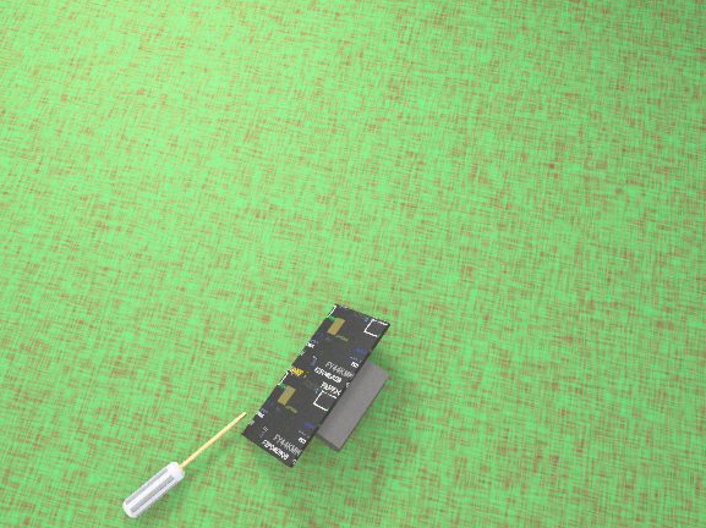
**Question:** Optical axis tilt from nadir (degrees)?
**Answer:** 21

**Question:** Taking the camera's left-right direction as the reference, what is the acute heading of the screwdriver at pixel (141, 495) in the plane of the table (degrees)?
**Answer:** 42

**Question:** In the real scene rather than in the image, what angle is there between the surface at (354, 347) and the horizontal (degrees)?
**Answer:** 39

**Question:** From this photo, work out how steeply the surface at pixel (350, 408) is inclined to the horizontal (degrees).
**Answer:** 0

